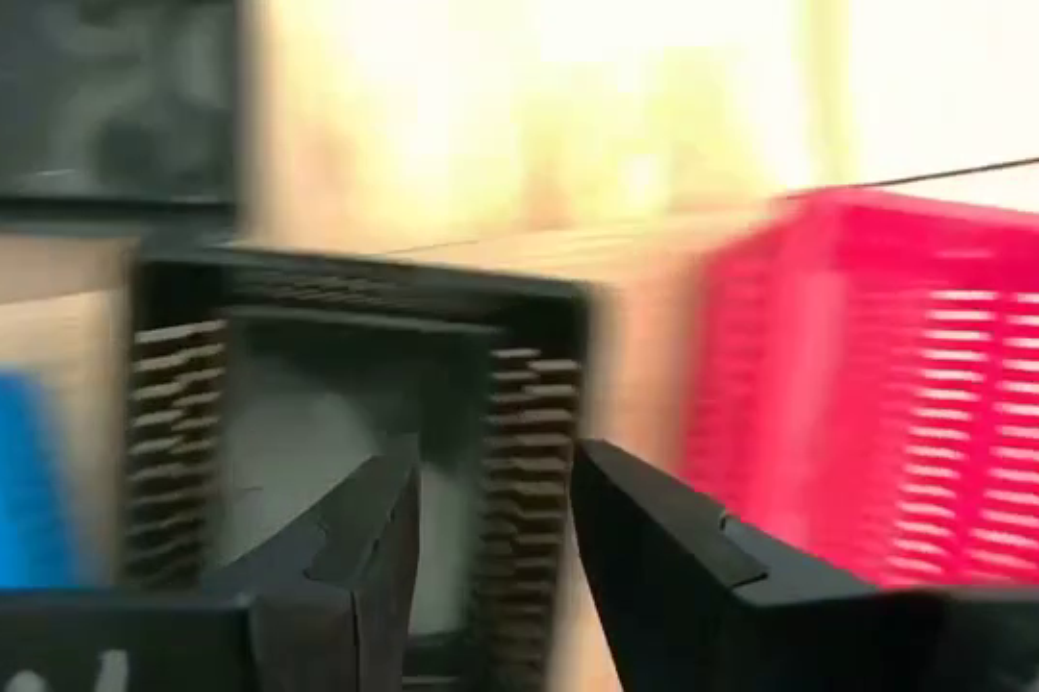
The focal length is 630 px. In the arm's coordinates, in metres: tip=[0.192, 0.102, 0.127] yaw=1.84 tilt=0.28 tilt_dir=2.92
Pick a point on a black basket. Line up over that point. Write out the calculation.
Black basket: at (353, 385)
Where the gripper would land: (440, 378)
Error right in the picture ≈ -0.027 m
Error up in the picture ≈ -0.002 m
Picture right, in the arm's axes = (cos(yaw), sin(yaw)) = (cos(1.84), sin(1.84)) = (-0.266, 0.964)
Picture up, in the arm's axes = (-sin(yaw), cos(yaw)) = (-0.964, -0.266)
Move = error right × picture right + error up × picture up = -0.027 × (-0.266, 0.964) + (-0.002) × (-0.964, -0.266) = (0.009, -0.025) m
New position = tip + move = (0.192, 0.102) + (0.009, -0.025) = (0.201, 0.077) m
Distance to move = √(0.009² + (-0.025)²) = 0.027 m
Lined up before the move (within 0.02 m)? 0.027 ≥ 0.02, so no
